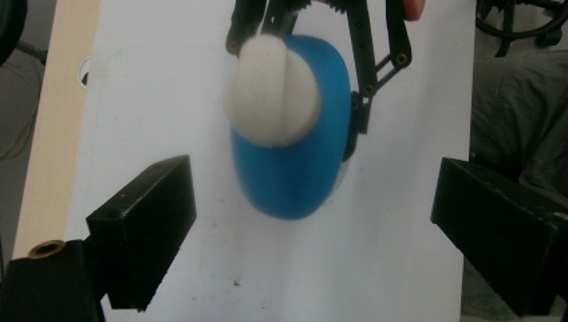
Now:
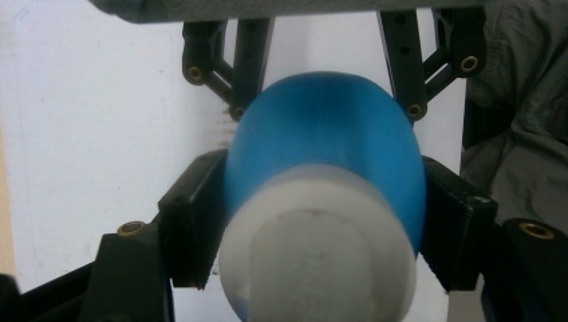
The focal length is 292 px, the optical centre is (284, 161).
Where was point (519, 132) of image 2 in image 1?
[526, 185]
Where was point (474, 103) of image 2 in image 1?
[484, 159]
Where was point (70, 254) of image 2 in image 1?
hidden
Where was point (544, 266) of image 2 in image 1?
on the gripper
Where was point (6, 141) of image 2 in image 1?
[79, 149]
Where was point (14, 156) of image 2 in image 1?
[82, 162]
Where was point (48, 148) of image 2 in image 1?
[111, 158]
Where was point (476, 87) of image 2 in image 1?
[484, 145]
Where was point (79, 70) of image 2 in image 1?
[149, 98]
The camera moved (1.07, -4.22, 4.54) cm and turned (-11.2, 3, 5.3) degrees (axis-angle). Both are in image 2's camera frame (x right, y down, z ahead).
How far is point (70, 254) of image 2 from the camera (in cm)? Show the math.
Same point in image 1: hidden, so can't triangulate
Depth by eye: about 33.9 cm
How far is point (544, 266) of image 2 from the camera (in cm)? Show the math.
Same point in image 1: it moves with the camera, so can't triangulate
Depth by eye: about 5.6 cm
